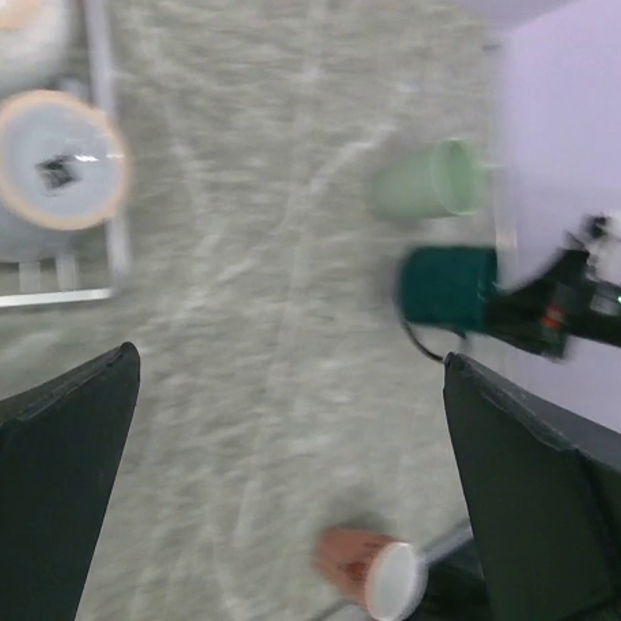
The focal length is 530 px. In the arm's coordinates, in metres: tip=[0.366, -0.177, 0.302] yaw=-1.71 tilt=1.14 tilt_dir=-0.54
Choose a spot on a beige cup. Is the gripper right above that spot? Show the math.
Beige cup: pixel (377, 570)
Going straight down, the gripper lands at: (35, 352)
Offset right in the picture ≈ 0.267 m
Offset up in the picture ≈ -0.186 m
Picture right, in the arm's axes = (cos(yaw), sin(yaw)) = (cos(-1.71), sin(-1.71)) = (-0.139, -0.990)
Picture up, in the arm's axes = (-sin(yaw), cos(yaw)) = (0.990, -0.139)
Move = offset right × picture right + offset up × picture up = 0.267 × (-0.139, -0.990) + (-0.186) × (0.990, -0.139) = (-0.221, -0.238) m
New position = tip + move = (0.366, -0.177) + (-0.221, -0.238) = (0.145, -0.415) m
Distance to move = √((-0.221)² + (-0.238)²) = 0.325 m
Lined up (within 0.02 m)? 0.325 ≥ 0.02, so no
